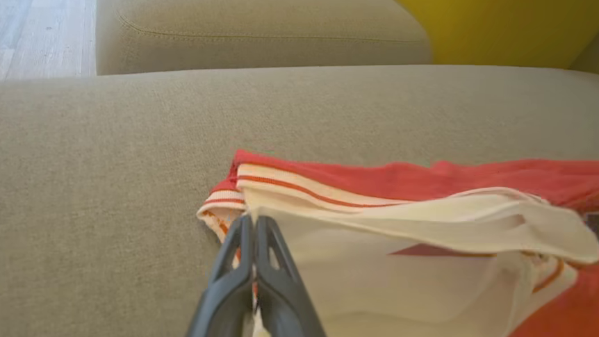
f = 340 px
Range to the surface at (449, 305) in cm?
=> 16.2 centimeters.
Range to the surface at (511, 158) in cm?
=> 29.8 centimeters.
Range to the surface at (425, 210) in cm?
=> 17.6 centimeters.
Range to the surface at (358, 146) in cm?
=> 26.5 centimeters.
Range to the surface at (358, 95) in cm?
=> 33.3 centimeters.
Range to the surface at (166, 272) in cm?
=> 16.1 centimeters.
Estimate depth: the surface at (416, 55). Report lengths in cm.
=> 66.2 centimeters.
